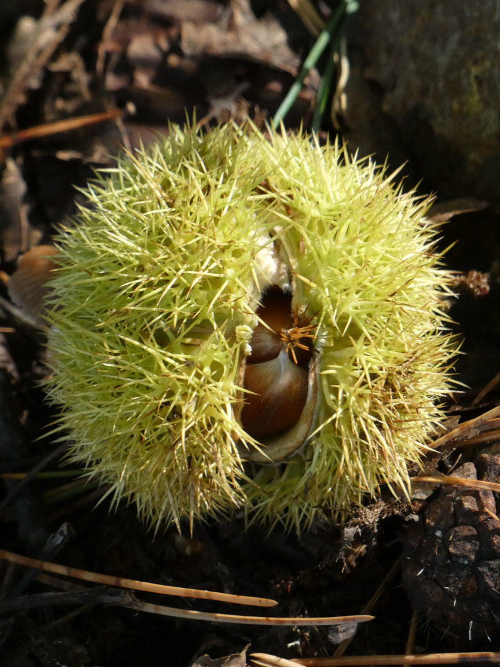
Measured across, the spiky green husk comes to 64 mm.
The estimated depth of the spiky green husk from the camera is 130 mm.
